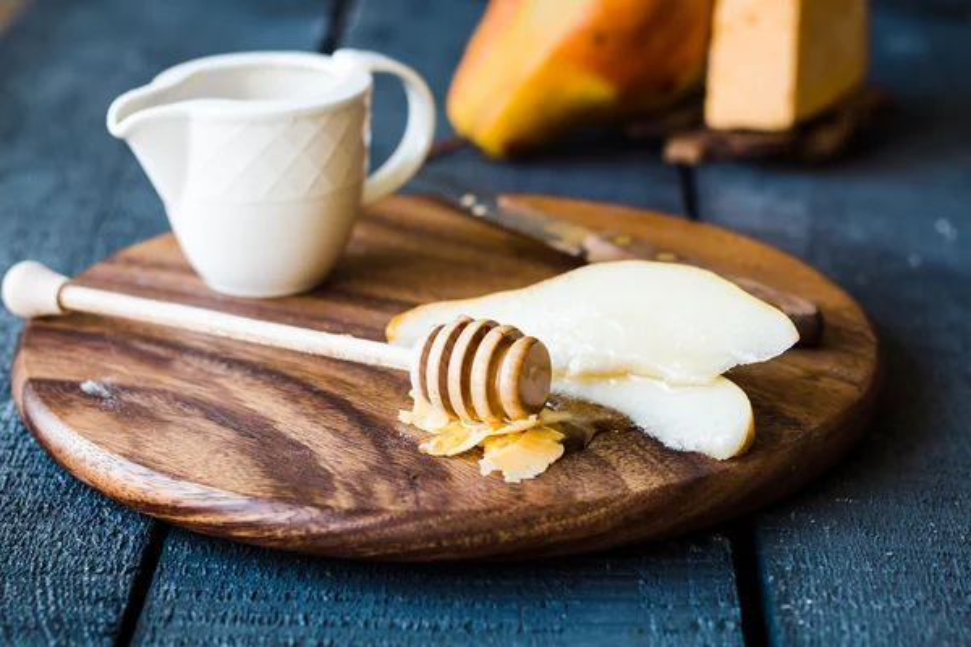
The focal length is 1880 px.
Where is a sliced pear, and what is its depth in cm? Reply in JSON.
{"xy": [627, 322], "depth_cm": 52.7}
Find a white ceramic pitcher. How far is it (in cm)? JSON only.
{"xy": [267, 160], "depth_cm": 56.8}
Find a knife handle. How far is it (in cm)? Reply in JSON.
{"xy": [761, 290], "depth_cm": 57.0}
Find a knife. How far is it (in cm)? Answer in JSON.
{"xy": [602, 245], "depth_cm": 61.6}
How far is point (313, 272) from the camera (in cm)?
60.1
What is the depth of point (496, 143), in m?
0.785
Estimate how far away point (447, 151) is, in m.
0.799
